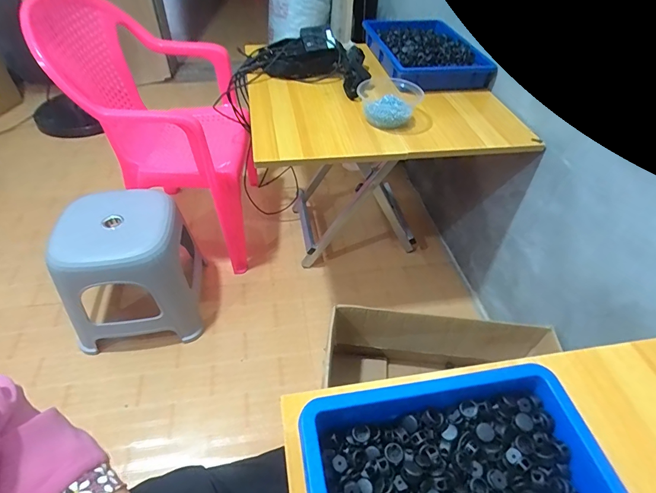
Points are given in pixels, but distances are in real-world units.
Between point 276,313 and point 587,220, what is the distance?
2.523ft

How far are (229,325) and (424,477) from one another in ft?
2.618

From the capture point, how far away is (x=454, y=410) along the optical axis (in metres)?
0.374

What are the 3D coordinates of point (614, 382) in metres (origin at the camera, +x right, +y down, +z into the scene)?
(0.324, 0.154, 0.443)

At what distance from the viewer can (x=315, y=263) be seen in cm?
122.5

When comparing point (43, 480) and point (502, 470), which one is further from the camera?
point (502, 470)

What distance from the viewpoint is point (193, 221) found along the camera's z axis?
1.316 metres

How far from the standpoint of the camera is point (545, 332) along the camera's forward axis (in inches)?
32.94

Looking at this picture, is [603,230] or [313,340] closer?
[603,230]

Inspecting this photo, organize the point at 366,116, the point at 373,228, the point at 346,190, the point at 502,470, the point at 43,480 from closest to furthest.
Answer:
the point at 43,480
the point at 502,470
the point at 366,116
the point at 373,228
the point at 346,190

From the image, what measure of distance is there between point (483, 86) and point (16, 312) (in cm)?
141.6

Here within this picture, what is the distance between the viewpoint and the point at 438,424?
1.208 feet

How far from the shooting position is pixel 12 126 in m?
1.593

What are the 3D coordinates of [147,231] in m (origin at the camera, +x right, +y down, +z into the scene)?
(-0.439, -0.035, 0.933)

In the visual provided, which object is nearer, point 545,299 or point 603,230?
point 603,230

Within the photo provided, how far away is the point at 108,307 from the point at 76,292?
234 mm

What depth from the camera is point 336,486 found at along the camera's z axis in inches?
13.14

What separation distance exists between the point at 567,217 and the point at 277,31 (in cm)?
186.8

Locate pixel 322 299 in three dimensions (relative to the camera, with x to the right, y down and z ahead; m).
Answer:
(-0.016, 0.155, 1.122)

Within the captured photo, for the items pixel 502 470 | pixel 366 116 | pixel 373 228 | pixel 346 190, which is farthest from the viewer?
pixel 346 190

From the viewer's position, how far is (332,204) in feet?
4.809

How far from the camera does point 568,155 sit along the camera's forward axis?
0.766 m

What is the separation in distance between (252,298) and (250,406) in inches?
12.52
